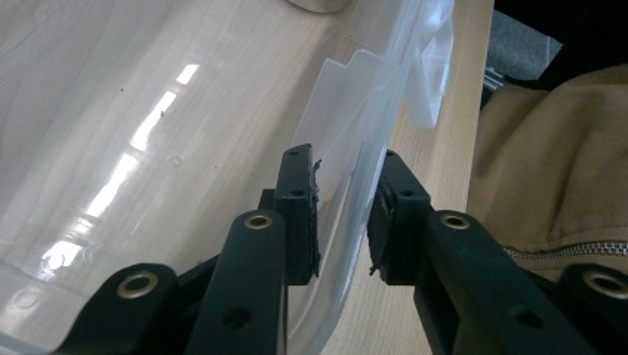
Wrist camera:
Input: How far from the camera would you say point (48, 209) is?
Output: 14.8 cm
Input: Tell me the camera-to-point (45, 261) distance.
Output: 14.0 cm
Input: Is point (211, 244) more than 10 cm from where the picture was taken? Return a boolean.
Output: true
